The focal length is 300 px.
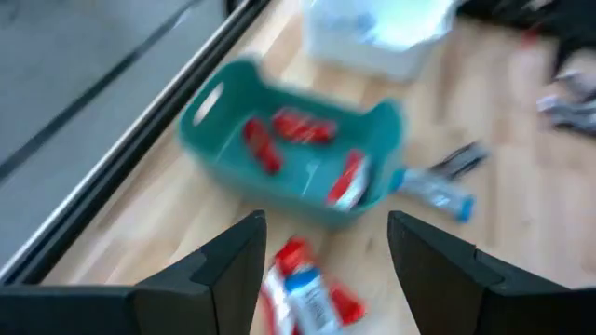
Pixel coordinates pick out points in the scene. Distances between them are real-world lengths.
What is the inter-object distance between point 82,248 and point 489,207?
16.98 inches

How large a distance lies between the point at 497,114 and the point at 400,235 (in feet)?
1.376

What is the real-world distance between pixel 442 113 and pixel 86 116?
5.390ft

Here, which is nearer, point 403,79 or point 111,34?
point 403,79

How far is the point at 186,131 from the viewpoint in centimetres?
29.0

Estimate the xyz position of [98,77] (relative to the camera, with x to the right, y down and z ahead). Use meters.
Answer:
(-1.091, -0.500, 1.610)

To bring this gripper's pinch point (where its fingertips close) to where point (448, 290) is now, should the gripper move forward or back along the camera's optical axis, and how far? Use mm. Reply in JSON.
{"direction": "back", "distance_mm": 39}

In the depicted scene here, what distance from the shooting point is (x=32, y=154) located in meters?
1.340

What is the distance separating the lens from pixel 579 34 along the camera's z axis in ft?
0.914

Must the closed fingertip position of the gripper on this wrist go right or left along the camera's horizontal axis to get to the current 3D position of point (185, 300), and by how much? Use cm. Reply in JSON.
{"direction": "left", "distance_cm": 2.9}

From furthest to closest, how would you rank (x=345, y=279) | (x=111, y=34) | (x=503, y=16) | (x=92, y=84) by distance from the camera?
(x=111, y=34), (x=92, y=84), (x=503, y=16), (x=345, y=279)

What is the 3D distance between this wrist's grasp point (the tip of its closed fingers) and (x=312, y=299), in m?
0.169

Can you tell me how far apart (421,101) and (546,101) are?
185mm

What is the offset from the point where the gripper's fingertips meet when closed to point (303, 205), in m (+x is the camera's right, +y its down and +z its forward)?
(-0.008, 0.012, 0.157)

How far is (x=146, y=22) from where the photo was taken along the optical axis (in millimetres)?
1882

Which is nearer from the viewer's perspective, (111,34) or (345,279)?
(345,279)

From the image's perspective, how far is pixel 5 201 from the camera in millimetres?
1211

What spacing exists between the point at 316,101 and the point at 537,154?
29.7cm

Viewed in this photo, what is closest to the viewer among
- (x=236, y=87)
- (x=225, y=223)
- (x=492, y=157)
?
(x=225, y=223)

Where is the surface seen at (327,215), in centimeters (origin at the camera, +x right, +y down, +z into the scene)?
(2.4, 4.0, 27.0)

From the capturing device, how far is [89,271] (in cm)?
27.9

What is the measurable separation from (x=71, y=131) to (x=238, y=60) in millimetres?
1493

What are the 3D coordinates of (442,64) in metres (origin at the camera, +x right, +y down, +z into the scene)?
(0.224, -0.167, 0.473)

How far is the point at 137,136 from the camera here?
1.132 ft

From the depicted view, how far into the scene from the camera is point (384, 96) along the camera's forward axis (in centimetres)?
42.7

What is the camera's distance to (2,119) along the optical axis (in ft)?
4.698

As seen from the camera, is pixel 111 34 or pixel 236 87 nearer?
pixel 236 87
